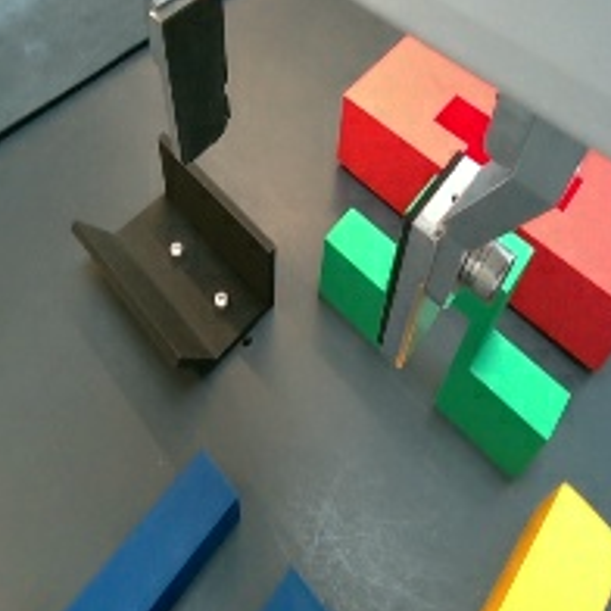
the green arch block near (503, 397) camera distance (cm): 28.6
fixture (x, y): (182, 272)
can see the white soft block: no
